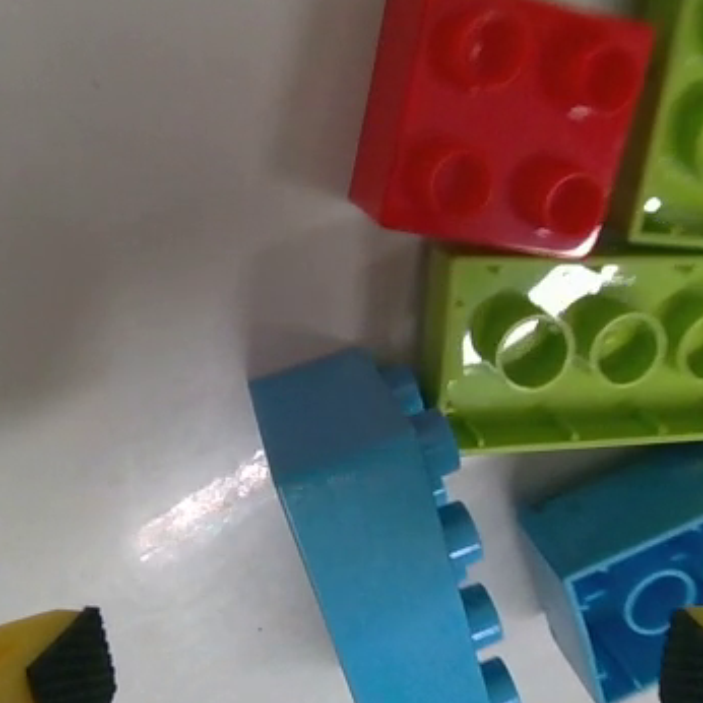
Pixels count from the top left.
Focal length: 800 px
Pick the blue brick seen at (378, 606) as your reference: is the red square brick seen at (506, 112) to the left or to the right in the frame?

Right

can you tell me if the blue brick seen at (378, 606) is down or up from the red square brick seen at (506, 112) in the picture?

Down

